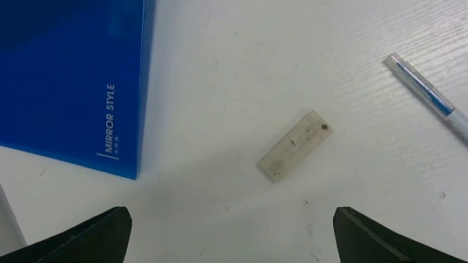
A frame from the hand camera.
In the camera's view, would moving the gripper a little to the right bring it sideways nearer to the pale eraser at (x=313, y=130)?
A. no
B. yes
B

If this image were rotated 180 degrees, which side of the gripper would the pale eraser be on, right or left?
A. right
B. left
B

